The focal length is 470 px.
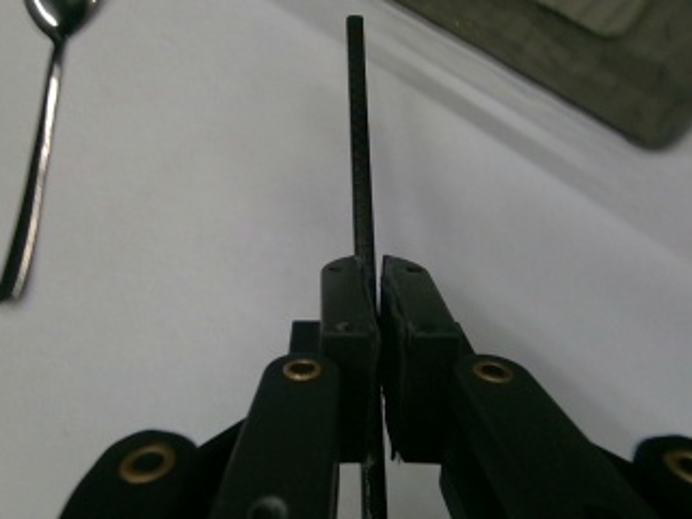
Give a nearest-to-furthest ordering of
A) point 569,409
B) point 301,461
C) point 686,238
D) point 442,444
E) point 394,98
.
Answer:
1. point 301,461
2. point 442,444
3. point 569,409
4. point 686,238
5. point 394,98

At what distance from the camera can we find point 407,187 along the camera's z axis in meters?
0.17

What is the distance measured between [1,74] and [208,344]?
0.17 m

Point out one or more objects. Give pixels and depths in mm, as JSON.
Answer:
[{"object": "black chopstick", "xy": [360, 139], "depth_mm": 133}]

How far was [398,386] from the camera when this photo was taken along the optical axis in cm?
7.7

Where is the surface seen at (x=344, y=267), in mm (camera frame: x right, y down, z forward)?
(0, 2, 98)

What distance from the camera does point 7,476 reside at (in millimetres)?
142

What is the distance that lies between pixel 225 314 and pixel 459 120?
11.6 centimetres

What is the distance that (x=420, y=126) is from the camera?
18.5 cm

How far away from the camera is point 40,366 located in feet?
0.51

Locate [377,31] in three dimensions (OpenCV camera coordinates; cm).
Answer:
(1.3, -10.0, 20.6)

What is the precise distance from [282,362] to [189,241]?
4.46 inches

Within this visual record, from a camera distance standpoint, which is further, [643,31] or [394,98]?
[394,98]

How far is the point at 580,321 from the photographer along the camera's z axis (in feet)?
0.50

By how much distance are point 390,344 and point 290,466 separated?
0.119ft

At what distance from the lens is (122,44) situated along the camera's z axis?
21.4 cm

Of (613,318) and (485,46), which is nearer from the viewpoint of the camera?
(613,318)

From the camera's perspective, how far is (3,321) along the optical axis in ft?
0.54
